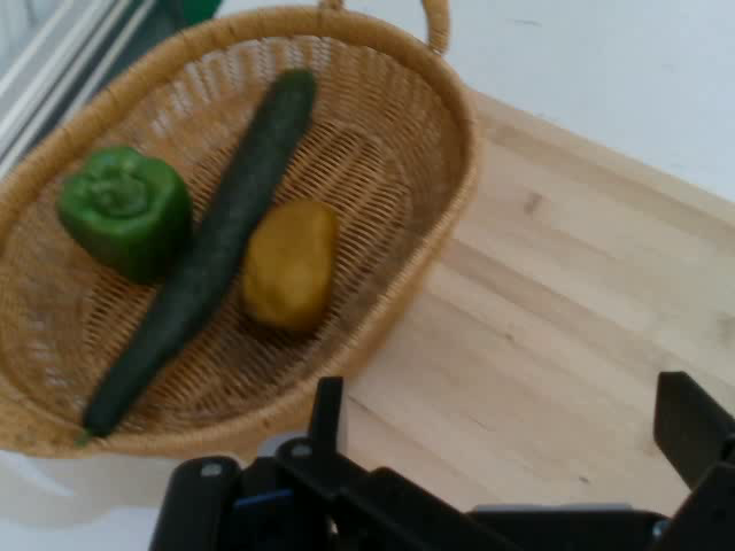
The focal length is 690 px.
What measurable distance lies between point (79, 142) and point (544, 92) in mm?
346

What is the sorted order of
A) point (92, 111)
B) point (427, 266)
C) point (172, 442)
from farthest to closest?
point (92, 111), point (427, 266), point (172, 442)

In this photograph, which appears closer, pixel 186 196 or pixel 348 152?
pixel 186 196

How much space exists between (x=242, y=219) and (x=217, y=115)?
0.422ft

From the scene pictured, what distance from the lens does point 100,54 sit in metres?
0.676

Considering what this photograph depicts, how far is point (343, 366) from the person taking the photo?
371mm

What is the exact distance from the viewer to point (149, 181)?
0.434 metres

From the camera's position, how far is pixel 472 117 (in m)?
0.447

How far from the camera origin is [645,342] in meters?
0.440

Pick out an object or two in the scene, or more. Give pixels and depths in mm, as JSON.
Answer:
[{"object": "potato", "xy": [289, 266], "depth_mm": 418}, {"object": "pepper", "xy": [124, 209], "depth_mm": 426}, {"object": "basket", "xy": [447, 218], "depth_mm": 407}, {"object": "cucumber", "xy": [214, 253], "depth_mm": 425}]

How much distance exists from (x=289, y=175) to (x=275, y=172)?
3.8 cm

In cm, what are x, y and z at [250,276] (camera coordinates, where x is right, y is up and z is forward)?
(-7.2, -0.1, 42.3)

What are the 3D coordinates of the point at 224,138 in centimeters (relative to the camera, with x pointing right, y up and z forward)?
(-11.1, 10.6, 53.8)

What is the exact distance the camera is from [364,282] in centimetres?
46.7

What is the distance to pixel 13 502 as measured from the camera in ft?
1.387

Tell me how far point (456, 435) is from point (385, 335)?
7.6 cm

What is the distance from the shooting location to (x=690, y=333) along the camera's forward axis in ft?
1.442

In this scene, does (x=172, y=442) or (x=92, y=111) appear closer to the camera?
(x=172, y=442)
